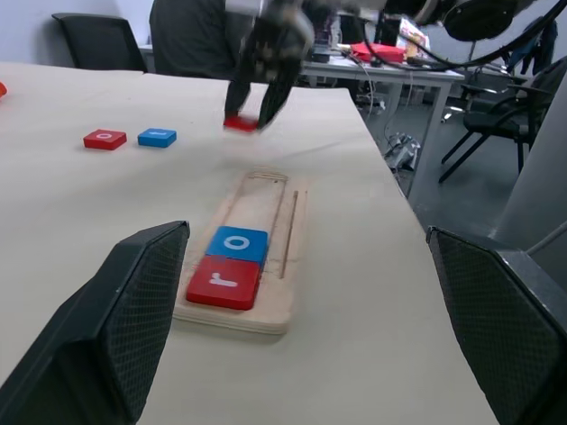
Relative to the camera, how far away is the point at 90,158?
1.021ft

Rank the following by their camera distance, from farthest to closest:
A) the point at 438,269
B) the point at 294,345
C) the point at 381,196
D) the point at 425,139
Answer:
the point at 425,139, the point at 381,196, the point at 294,345, the point at 438,269

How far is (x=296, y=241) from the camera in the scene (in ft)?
0.69

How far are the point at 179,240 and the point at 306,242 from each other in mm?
130

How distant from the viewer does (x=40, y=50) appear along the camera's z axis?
0.88 m

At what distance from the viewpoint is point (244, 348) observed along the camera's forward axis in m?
0.14

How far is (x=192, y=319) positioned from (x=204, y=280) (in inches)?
0.74

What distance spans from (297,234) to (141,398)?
0.510 feet

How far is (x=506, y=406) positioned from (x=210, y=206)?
0.679 feet

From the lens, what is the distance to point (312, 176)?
31.0 centimetres

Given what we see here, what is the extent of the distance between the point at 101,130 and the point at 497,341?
38.1 centimetres

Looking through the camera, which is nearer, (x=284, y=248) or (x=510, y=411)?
(x=510, y=411)

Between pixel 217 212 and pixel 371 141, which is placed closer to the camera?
pixel 217 212

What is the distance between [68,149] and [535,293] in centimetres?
36.4

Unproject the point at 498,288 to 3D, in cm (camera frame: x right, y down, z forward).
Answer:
(4.3, 1.5, 7.0)

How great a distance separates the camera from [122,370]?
6.1 centimetres

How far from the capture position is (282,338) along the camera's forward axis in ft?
0.50

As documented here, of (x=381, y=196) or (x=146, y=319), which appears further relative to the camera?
(x=381, y=196)

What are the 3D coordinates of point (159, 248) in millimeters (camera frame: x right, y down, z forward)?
(-28, 8, 78)

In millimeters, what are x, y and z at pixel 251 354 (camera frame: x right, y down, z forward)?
(-13, 58, 143)

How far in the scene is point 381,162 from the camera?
34.8 centimetres

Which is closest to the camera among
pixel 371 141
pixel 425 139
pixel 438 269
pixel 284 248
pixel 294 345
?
pixel 438 269

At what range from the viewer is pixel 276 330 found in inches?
6.06
